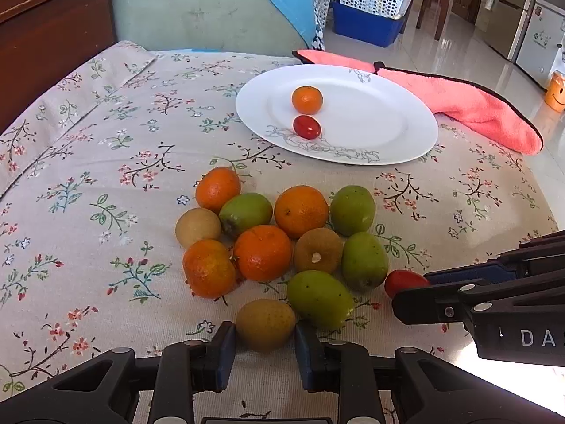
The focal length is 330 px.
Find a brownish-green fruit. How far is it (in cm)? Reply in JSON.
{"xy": [317, 249], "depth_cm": 18.0}
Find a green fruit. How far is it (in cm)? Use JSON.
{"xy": [315, 293], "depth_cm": 16.4}
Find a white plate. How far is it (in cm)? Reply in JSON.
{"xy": [372, 121], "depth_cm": 30.5}
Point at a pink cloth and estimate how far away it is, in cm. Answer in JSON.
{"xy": [477, 107], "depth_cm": 32.3}
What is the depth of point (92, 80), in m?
0.336
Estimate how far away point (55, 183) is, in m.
0.241
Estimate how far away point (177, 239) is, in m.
0.211
